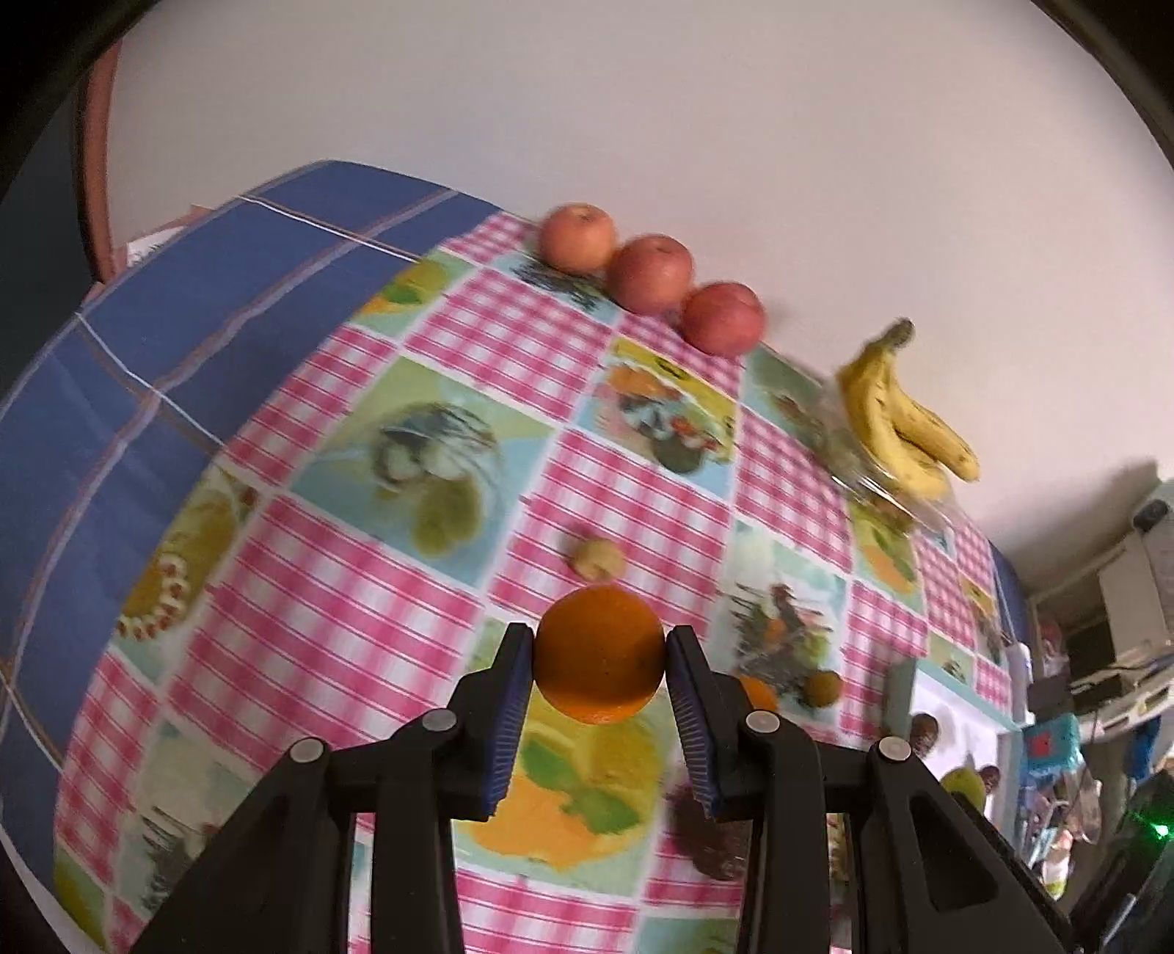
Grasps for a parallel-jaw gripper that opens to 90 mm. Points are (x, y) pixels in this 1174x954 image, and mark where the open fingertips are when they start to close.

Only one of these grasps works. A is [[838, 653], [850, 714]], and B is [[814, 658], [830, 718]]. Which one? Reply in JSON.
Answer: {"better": "B", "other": "misses"}

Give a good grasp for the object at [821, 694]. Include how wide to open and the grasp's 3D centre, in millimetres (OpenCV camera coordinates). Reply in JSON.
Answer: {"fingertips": [[811, 658], [822, 724]], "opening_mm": 45, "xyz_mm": [144, 114, 250]}

